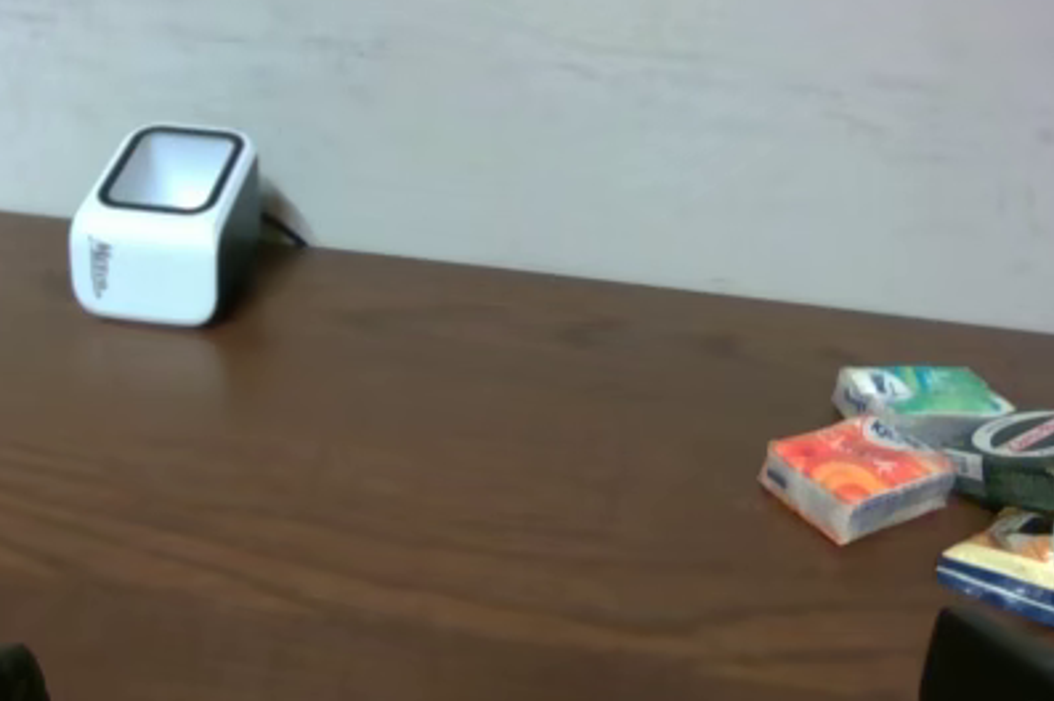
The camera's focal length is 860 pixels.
Operator: Which is more compact in actual size, the orange Kleenex tissue pack at (856, 476) or the white barcode scanner at (165, 229)?
A) the white barcode scanner
B) the orange Kleenex tissue pack
Robot: B) the orange Kleenex tissue pack
Operator: Moving the white barcode scanner at (165, 229) toward the orange Kleenex tissue pack at (856, 476): is that a move to the left or to the right in this view?
A) right
B) left
Robot: A) right
Operator: Up or down in the image: which way must the orange Kleenex tissue pack at (856, 476) move to reach the white barcode scanner at (165, 229)?
A) down
B) up
Robot: B) up
